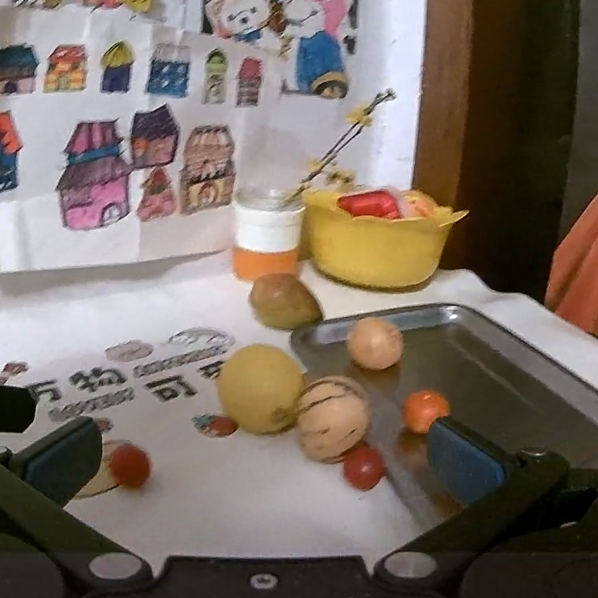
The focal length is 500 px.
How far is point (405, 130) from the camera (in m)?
0.72
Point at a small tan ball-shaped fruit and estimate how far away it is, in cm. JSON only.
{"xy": [375, 345], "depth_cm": 40.8}
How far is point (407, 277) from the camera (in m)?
0.60
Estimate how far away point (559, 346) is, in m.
0.49
